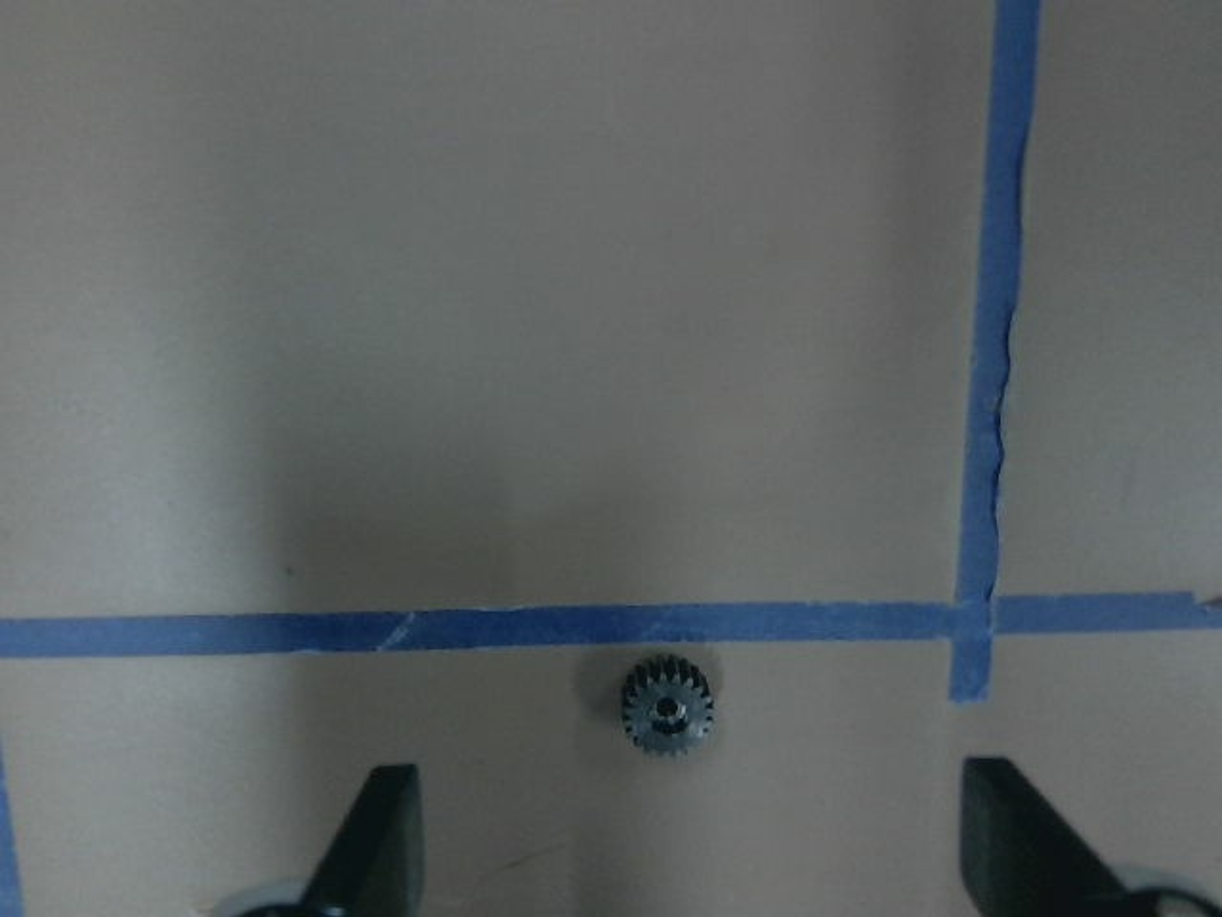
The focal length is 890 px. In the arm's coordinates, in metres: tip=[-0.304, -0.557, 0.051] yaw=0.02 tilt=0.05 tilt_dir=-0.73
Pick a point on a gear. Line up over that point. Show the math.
Gear: at (669, 698)
Going straight down, the gripper lands at: (664, 681)
Gap right in the image ≈ 0.002 m
Gap up in the image ≈ -0.006 m
Image right, in the arm's axes = (cos(yaw), sin(yaw)) = (cos(0.02), sin(0.02)) = (1.000, 0.020)
Image up, in the arm's axes = (-sin(yaw), cos(yaw)) = (-0.020, 1.000)
Move = gap right * image right + gap up * image up = 0.002 * (1.000, 0.020) + (-0.006) * (-0.020, 1.000) = (0.002, -0.006) m
Goal = tip + move = (-0.304, -0.557) + (0.002, -0.006) = (-0.302, -0.563) m
Distance to move = sqrt(0.002^2 + (-0.006)^2) = 0.006 m
Already lined up (within 0.02 m)? 0.006 < 0.02, so yes
